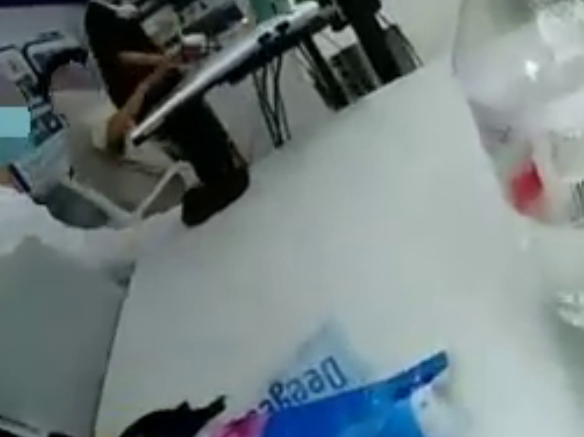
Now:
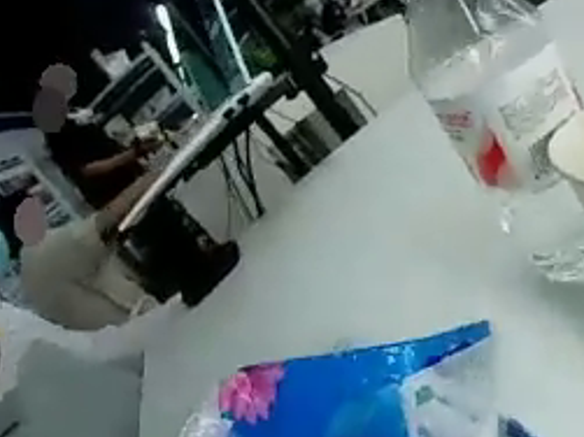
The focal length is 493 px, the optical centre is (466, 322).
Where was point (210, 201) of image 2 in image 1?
[239, 111]
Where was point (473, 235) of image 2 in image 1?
[489, 239]
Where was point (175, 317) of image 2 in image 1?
[174, 233]
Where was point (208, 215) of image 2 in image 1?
[234, 123]
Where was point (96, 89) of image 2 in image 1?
out of view
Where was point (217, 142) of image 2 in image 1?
[249, 64]
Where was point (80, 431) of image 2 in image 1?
[53, 347]
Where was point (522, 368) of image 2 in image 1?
[518, 414]
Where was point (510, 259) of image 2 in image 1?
[524, 287]
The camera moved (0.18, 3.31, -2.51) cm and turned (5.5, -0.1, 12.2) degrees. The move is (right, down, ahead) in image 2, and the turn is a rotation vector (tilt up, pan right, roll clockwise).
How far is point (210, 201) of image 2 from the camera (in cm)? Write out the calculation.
In image 1: (239, 111)
Lens distortion: too large to triangulate
Estimated depth ~ 169.4 cm
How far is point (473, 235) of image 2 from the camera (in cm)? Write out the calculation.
In image 1: (489, 239)
Lens distortion: small
Corrected for the turn = (489, 239) rotated by (-5.5, 0.1, -12.2) degrees = (477, 284)
Shift in y = 284 - 235 = 49 px
Pixels from centre = 284 - 322 = -38 px
Depth = (focal length * move down - pixels from centre * move ahead) / shift = (493 * 3.31 - (-38) * (-2.51)) / 49 = (1631.83 - 95.38) / 49 = 1536.45 / 49 = 31.4 cm
